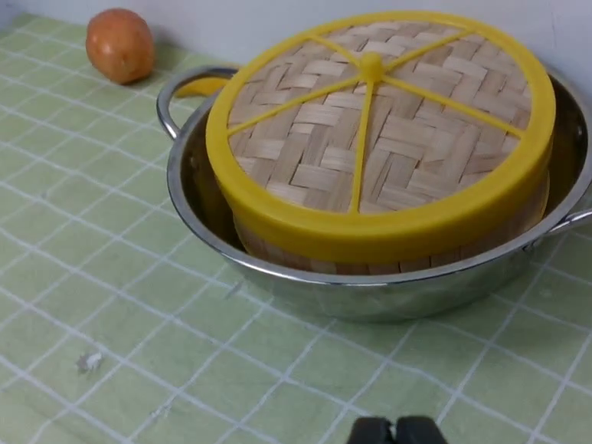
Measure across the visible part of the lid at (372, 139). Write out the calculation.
Physical span ~ 22.0 cm
Endpoints: (214, 170), (554, 104)
Apparent span = sqrt((554 - 214)**2 + (170 - 104)**2) = 346 px
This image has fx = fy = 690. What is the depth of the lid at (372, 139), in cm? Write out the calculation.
Depth = focal length * physical span / apparent span = 690 * 22.0 / 346 = 43.9 cm
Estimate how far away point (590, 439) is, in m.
0.376
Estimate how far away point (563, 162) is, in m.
0.460
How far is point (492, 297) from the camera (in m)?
0.459
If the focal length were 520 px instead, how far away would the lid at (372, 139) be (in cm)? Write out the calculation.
Depth = focal length * physical span / apparent span = 520 * 22.0 / 346 = 33.1 cm
